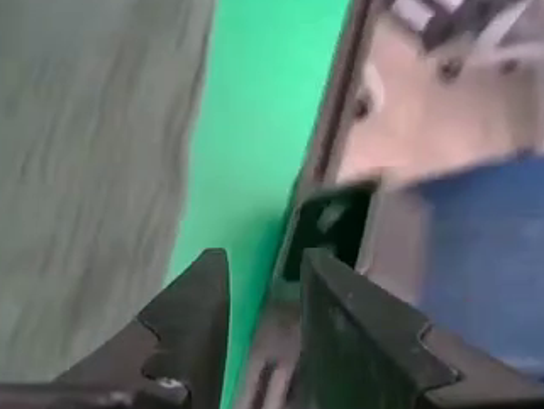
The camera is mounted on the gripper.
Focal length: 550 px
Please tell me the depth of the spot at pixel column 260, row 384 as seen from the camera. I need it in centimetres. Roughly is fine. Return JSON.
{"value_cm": 21}
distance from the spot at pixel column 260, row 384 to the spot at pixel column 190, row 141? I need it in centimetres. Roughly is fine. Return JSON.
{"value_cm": 10}
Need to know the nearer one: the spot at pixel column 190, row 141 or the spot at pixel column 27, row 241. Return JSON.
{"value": "spot at pixel column 27, row 241"}
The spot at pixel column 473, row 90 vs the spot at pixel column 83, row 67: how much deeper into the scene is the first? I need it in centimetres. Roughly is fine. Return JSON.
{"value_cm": 168}
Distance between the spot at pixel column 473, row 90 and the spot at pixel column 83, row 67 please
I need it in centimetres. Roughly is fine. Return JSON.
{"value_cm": 186}
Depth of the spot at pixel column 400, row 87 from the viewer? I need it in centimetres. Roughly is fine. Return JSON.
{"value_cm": 167}
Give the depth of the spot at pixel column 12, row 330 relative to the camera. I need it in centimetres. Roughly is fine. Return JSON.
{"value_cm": 16}
